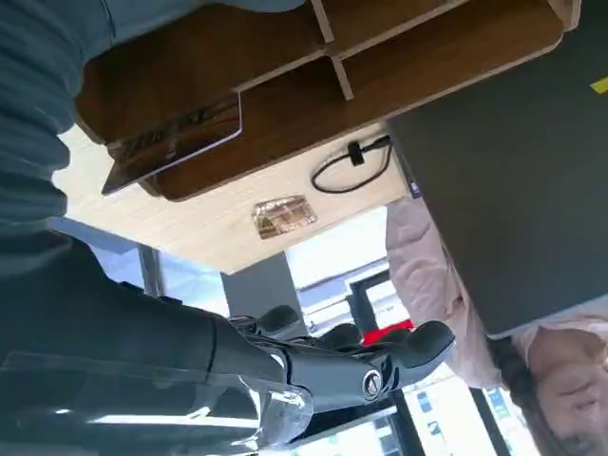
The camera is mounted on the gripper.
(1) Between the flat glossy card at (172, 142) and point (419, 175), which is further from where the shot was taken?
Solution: Point (419, 175)
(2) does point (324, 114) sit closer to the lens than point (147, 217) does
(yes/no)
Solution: Yes
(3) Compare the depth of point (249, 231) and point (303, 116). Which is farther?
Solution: Point (249, 231)
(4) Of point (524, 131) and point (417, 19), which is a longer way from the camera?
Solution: Point (524, 131)
